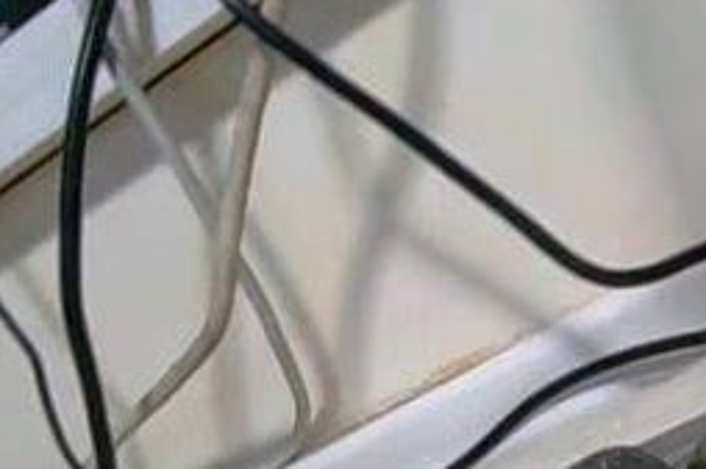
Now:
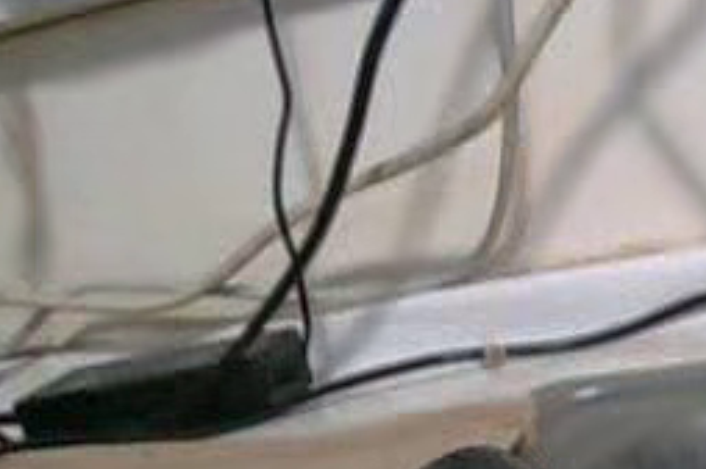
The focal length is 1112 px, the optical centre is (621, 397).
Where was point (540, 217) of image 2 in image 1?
[348, 367]
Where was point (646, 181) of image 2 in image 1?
[436, 299]
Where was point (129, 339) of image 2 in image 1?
out of view
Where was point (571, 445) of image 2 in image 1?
out of view
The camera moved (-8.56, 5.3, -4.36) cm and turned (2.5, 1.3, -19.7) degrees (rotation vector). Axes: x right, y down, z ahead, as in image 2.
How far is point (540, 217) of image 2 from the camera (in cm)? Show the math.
Same point in image 1: (348, 367)
Lens distortion: small
With the camera's turn undone = (348, 367) rotated by (-2.5, -1.3, 19.7) degrees = (340, 320)
Parallax in x = 340 − 540 = -200 px
Pixels from centre = 340 − 621 = -281 px
Depth = (focal length × move right − pixels from centre × move ahead) / parallax = (1112 × (-8.56) − (-281) × (-4.36)) / (-200) = (-9518.72 − 1225.16) / (-200) = -10743.88 / (-200) = 53.7 cm
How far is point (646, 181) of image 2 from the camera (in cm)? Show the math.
Same point in image 1: (436, 299)
Lens distortion: small
With the camera's turn undone = (436, 299) rotated by (-2.5, -1.3, 19.7) degrees = (447, 286)
Parallax in x = 447 − 646 = -199 px
Pixels from centre = 447 − 621 = -174 px
Depth = (focal length × move right − pixels from centre × move ahead) / parallax = (1112 × (-8.56) − (-174) × (-4.36)) / (-199) = (-9518.72 − 758.64) / (-199) = -10277.36 / (-199) = 51.6 cm
